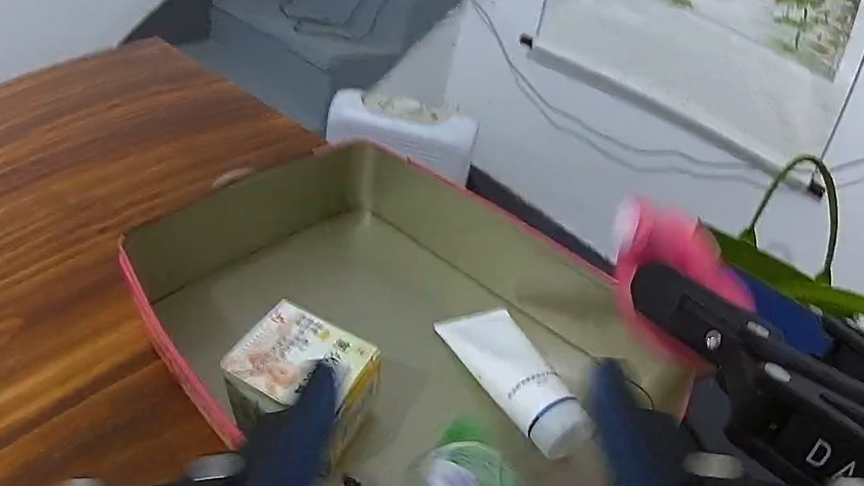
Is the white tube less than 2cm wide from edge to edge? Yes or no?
No
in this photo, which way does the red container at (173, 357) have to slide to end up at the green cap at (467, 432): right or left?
Right
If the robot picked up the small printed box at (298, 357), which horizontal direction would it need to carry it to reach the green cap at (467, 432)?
Right
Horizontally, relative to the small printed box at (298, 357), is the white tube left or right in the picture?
Right
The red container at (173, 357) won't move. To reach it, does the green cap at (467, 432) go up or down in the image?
Up
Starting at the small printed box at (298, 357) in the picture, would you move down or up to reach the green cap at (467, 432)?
Down
